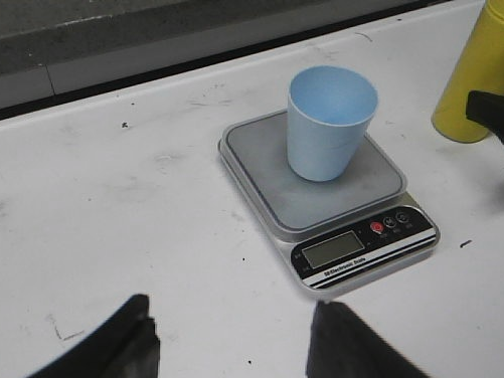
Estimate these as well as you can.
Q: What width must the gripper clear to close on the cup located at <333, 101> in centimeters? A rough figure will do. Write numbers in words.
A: seven centimetres
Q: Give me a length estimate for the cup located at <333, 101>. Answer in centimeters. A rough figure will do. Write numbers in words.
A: ten centimetres
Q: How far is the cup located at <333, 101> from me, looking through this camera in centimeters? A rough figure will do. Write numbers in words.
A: forty-five centimetres
